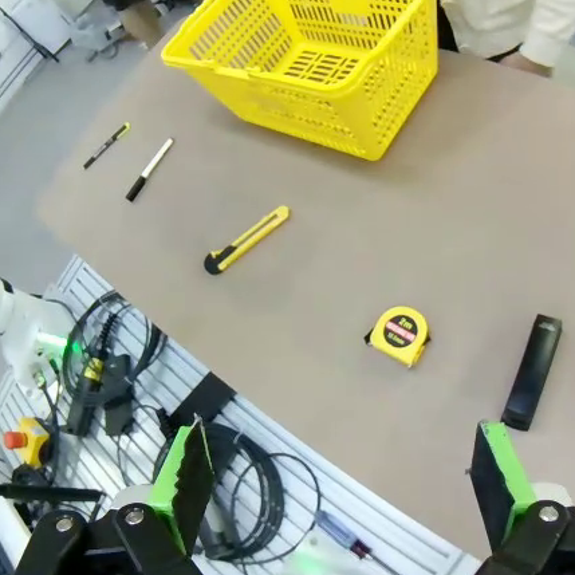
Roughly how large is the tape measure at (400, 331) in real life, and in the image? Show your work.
True size ≈ 6.1 cm
Endpoints: (378, 319), (424, 345)
Size in the image = sqrt((424 - 378)^2 + (345 - 319)^2) = 53 px
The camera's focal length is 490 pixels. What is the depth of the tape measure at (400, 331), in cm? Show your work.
Depth = focal length * true size / size in the image = 490 * 6.1 / 53 = 56.4 cm
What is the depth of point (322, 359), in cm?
57.9
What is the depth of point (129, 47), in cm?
281.8
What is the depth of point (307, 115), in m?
0.61
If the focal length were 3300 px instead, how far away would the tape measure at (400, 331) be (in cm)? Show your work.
Depth = focal length * true size / size in the image = 3300 * 6.1 / 53 = 379.8 cm
